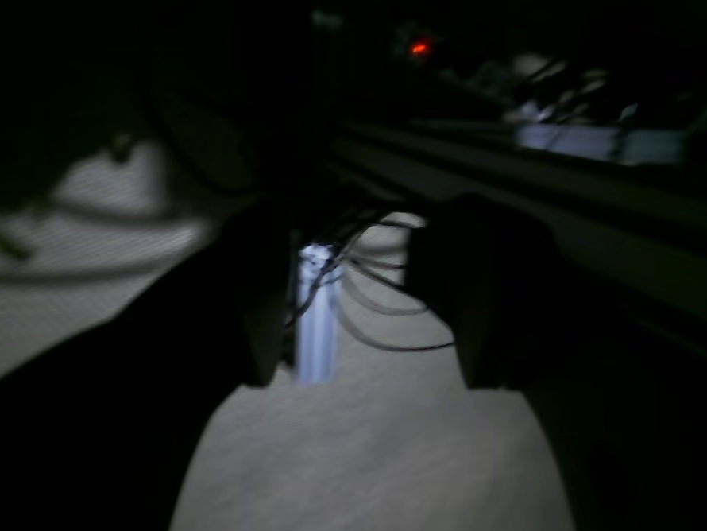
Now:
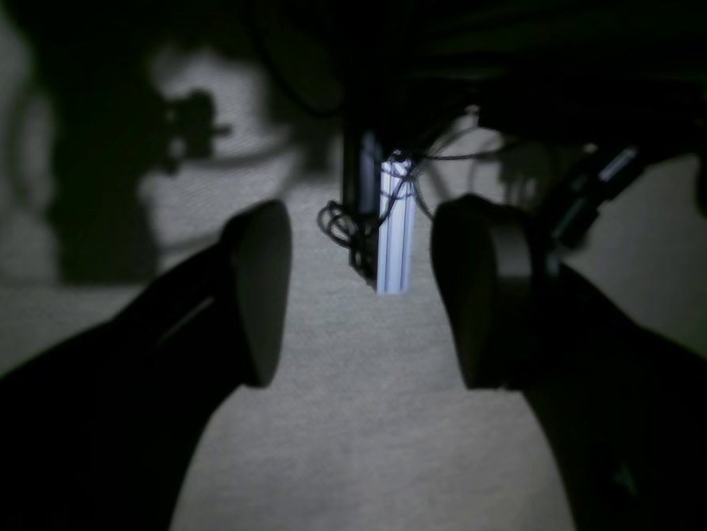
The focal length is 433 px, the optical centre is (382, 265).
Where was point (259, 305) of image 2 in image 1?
on the gripper
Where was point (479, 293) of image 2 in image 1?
on the gripper
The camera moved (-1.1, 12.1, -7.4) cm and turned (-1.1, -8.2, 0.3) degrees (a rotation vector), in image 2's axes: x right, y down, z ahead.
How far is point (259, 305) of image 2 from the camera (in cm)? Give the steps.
In image 1: it moves with the camera, so can't triangulate
Estimated depth ≈ 9.1 cm
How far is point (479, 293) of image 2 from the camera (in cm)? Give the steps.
In image 1: it moves with the camera, so can't triangulate
Estimated depth ≈ 8.3 cm
